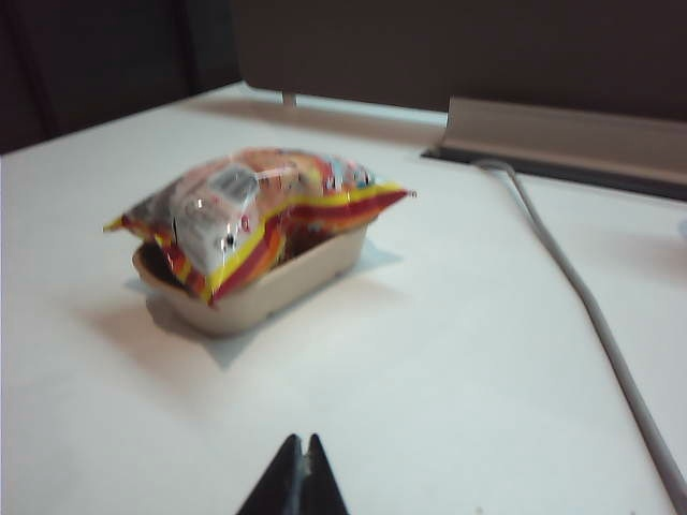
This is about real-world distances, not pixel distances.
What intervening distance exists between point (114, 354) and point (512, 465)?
25.6cm

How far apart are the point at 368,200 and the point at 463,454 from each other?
0.582 feet

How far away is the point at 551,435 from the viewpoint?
263 millimetres

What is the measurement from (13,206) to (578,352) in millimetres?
576

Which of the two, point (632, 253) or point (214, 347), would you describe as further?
point (632, 253)

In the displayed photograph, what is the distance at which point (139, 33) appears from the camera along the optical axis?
2.97m

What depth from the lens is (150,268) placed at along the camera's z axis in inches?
13.16

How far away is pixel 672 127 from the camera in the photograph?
1.796ft

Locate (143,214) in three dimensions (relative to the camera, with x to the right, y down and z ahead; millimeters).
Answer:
(-140, -28, 331)

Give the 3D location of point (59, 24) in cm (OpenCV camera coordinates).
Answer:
(-154.4, -123.5, 259.9)

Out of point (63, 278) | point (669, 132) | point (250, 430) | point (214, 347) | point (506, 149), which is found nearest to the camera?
point (250, 430)

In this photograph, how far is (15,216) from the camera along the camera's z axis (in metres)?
0.52

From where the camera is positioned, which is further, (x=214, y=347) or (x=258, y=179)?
(x=214, y=347)

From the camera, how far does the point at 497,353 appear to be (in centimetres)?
31.8

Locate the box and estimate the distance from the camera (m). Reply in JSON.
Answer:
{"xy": [280, 291], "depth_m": 0.338}

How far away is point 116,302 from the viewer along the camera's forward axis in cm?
38.0

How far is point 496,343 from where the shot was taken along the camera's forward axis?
0.33 meters

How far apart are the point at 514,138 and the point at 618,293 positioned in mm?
331
